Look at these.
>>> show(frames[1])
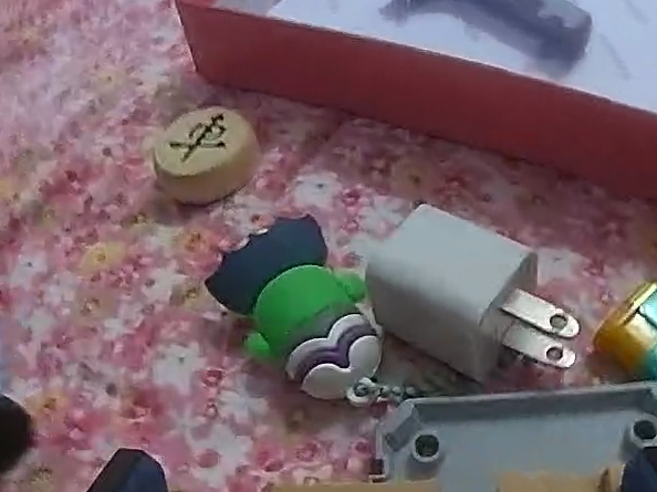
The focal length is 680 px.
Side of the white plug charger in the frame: right.
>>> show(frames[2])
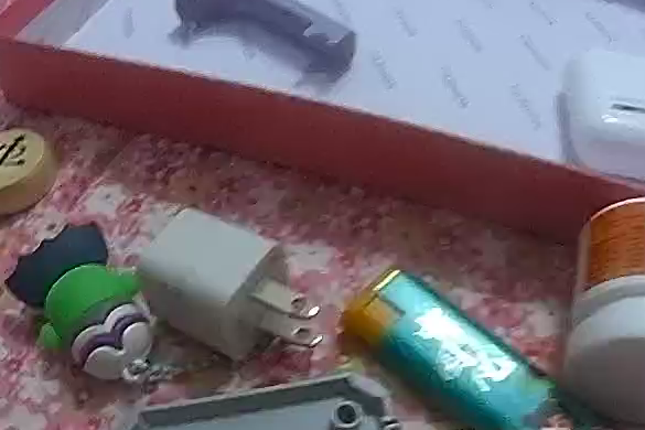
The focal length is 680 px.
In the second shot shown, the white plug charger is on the left.
